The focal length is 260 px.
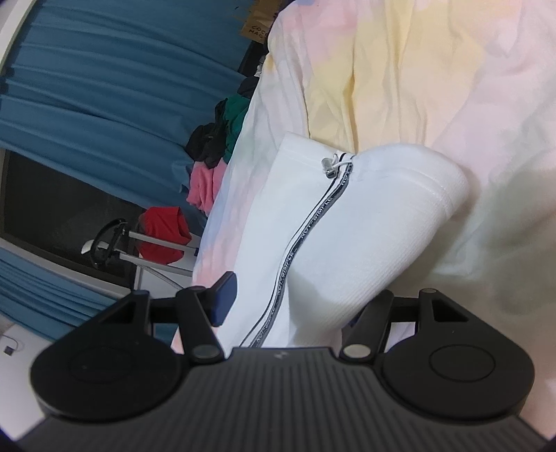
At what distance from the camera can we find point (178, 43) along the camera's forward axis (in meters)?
1.199

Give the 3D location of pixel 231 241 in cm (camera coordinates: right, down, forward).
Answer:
(-8.1, 3.4, 39.7)

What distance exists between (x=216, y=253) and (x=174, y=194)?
1.209m

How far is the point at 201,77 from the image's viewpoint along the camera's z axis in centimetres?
133.7

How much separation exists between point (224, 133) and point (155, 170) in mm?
578

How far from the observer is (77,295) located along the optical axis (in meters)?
1.443

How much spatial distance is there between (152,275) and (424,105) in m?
1.947

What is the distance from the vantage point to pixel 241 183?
43.1 cm

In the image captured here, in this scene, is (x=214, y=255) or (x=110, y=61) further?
(x=110, y=61)

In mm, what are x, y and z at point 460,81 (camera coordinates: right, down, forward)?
(121, -95, 127)

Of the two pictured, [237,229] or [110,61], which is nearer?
[237,229]

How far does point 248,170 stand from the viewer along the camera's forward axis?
418 millimetres

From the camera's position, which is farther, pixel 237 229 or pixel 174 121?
pixel 174 121

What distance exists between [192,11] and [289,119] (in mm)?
1519

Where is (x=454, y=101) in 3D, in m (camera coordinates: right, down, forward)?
(0.112, -0.078, 0.130)

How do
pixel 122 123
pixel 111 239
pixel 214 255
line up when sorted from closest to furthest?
pixel 214 255
pixel 111 239
pixel 122 123

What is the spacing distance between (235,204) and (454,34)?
0.390 metres

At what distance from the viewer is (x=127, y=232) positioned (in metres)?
1.197

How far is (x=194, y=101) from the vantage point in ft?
4.553

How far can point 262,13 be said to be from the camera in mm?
1004

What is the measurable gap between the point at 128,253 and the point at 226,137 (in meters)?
0.758

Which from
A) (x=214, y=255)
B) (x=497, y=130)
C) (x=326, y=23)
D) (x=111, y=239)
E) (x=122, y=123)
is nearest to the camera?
(x=497, y=130)

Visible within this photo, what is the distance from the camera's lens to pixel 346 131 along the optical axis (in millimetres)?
229
